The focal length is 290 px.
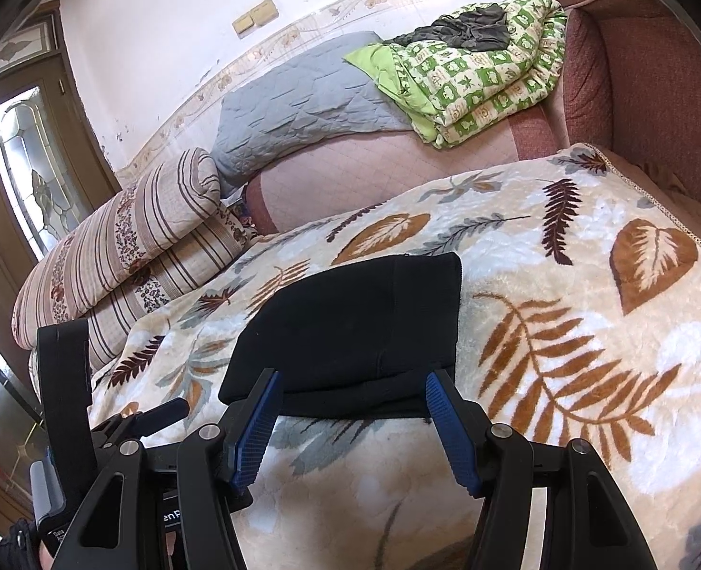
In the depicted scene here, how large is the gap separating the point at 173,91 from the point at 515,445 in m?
1.417

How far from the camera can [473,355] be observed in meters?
0.197

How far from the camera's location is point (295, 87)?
617mm

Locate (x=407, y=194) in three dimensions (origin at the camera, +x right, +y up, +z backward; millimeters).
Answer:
(116, 186, -573)

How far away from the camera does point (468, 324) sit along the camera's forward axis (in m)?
0.218

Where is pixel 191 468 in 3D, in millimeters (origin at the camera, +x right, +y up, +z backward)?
(-42, -47, -57)

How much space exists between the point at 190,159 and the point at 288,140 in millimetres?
245

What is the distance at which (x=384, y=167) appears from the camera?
60.4 centimetres

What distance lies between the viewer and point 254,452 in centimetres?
7.9

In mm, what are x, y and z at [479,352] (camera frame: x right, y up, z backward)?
(94, -49, -195)

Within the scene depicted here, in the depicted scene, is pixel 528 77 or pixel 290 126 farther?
pixel 290 126

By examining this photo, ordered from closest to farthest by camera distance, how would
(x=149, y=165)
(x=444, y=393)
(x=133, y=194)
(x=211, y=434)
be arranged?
(x=211, y=434), (x=444, y=393), (x=133, y=194), (x=149, y=165)

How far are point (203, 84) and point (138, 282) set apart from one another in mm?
826

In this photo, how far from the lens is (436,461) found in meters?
0.149

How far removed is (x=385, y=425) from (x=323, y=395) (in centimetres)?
4.9

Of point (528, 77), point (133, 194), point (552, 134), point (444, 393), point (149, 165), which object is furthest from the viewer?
point (149, 165)

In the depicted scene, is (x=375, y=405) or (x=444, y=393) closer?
(x=444, y=393)

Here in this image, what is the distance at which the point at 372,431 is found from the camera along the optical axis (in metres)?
0.186

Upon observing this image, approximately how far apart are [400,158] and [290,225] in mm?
333

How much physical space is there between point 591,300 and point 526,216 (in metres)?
0.178

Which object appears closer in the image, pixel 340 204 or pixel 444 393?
pixel 444 393

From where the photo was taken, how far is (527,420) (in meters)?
0.140

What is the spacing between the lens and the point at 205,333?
1.338ft
